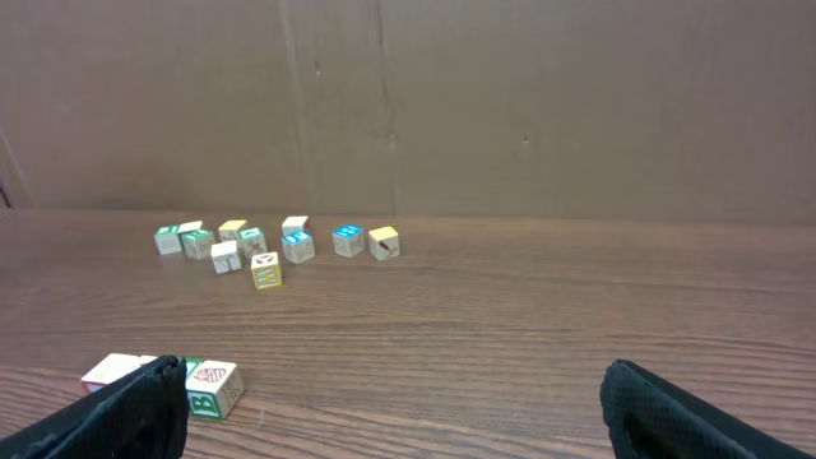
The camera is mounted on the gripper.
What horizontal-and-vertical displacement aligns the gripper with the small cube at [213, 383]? 147 millimeters to the left, 167 millimeters down
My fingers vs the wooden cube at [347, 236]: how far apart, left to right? 76 millimeters to the left
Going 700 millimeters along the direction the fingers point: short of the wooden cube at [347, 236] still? No
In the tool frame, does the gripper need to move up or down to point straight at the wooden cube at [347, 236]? Down
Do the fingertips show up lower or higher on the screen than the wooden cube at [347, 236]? Lower
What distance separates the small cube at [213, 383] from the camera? 314 millimeters
